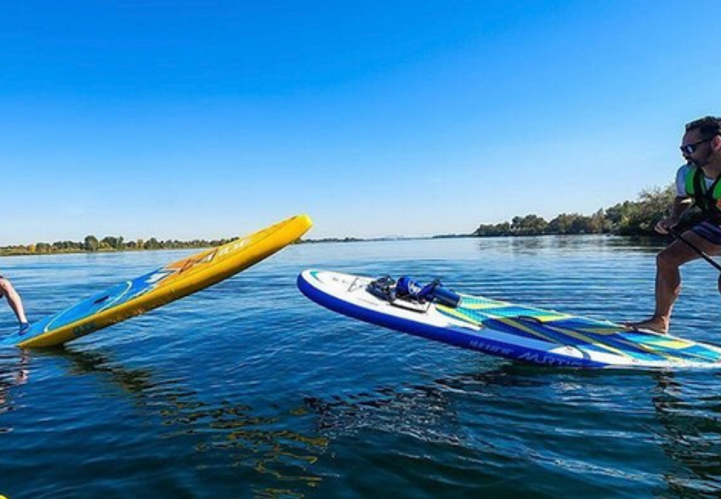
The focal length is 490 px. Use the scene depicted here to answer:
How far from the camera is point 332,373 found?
6366 mm

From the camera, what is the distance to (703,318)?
358 inches

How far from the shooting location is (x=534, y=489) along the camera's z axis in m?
3.36

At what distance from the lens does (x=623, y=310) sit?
10.0 m

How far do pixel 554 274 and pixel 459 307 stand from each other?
42.1 feet

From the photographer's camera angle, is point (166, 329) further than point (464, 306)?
Yes

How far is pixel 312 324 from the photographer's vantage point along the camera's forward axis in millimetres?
9883

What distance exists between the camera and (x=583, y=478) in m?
3.48

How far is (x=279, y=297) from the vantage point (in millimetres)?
14557

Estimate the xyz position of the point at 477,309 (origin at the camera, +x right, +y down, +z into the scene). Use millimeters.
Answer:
(1659, 857, 7012)

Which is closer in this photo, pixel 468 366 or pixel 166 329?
pixel 468 366

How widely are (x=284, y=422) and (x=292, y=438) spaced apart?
1.26 feet

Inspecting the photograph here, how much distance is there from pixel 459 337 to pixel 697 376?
8.75 feet

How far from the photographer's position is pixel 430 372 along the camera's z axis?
20.9 ft

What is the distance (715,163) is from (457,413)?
4112mm

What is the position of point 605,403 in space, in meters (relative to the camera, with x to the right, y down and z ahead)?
(2.41, 1.52, 4.92)

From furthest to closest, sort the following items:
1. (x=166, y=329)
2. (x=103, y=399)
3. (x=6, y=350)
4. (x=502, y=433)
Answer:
(x=166, y=329)
(x=6, y=350)
(x=103, y=399)
(x=502, y=433)

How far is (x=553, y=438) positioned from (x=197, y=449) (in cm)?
300

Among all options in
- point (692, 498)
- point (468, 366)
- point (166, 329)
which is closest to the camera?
point (692, 498)

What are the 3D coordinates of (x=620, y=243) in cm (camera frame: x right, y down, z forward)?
(2253, -49, 4325)

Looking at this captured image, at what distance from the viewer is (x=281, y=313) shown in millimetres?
11379

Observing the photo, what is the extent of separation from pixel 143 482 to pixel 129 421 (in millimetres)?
1484
